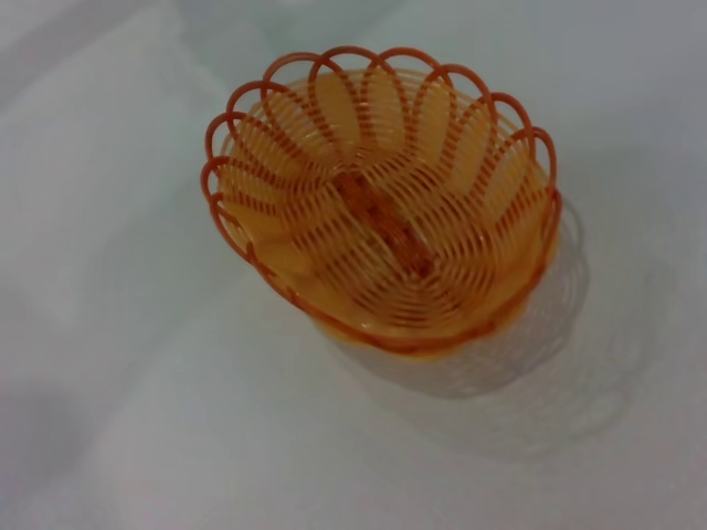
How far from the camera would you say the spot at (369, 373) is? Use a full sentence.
Seen from the camera, the spot at (369, 373) lies at a depth of 295 millimetres.

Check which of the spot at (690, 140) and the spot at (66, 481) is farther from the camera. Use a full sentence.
Comparing the spot at (66, 481) and the spot at (690, 140), the more distant object is the spot at (690, 140).

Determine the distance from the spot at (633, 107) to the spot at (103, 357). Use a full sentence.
distance from the spot at (633, 107) to the spot at (103, 357) is roughly 306 millimetres

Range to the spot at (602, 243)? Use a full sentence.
The camera depth at the spot at (602, 243) is 318 millimetres.

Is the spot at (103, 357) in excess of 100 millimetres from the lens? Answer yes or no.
Yes

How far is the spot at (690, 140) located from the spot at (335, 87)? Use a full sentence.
Taking depth into account, the spot at (690, 140) and the spot at (335, 87) are 185 millimetres apart.

